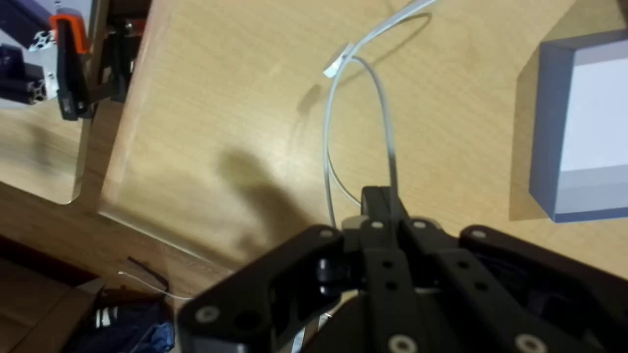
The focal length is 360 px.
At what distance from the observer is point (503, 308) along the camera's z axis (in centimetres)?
7.9

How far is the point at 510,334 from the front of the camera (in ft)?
0.235

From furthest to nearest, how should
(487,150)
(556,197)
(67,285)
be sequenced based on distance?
(67,285) → (487,150) → (556,197)

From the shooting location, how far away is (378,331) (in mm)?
72

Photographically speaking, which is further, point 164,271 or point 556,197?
point 164,271

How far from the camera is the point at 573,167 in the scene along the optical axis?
364 millimetres

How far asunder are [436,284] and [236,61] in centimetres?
30.5

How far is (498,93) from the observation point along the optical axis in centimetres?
34.1

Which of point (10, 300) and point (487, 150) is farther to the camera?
point (10, 300)

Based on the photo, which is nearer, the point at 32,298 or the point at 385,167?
the point at 385,167

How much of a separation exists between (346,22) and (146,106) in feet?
0.723

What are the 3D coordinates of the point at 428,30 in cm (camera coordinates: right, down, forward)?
(10.0, -13.2, 32.2)

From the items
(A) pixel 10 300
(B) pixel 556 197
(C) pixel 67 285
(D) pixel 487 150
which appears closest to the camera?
(B) pixel 556 197

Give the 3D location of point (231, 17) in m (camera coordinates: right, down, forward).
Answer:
(-0.078, -0.147, 0.332)

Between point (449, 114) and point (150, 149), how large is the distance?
0.319m

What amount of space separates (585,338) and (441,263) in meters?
0.039

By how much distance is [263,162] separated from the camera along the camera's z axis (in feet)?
1.295

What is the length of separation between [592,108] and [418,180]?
17.1 centimetres

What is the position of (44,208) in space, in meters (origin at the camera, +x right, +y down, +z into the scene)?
(-1.084, 0.125, 1.438)

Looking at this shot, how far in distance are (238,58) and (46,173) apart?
1.040 ft

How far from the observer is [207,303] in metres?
0.089

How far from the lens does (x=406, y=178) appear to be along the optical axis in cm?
38.9

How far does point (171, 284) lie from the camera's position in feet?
5.105
